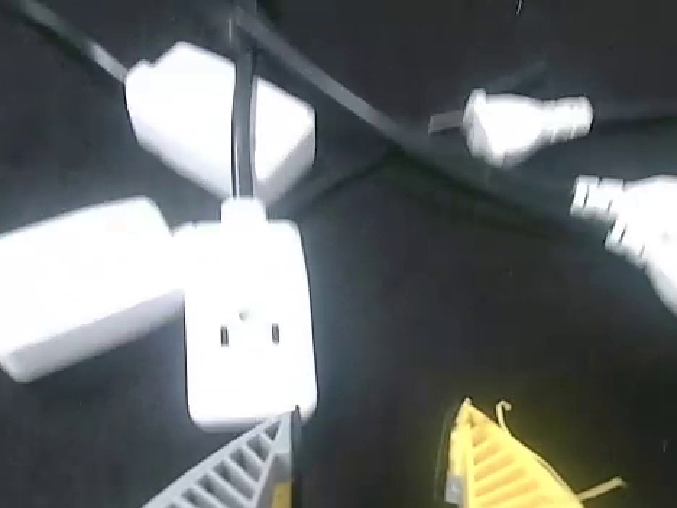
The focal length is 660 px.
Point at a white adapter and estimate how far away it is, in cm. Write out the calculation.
Location: (61, 288)
Opposite edges: (50, 221), (102, 351)
Size in the image = √((102 - 50)² + (351 - 221)²) = 140 px
Actual size ≈ 3.5 cm
Depth = focal length · actual size / size in the image = 660 · 3.5 / 140 = 16.5 cm
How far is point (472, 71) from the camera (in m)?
0.225
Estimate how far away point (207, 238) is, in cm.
16.2
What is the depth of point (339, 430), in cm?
16.8
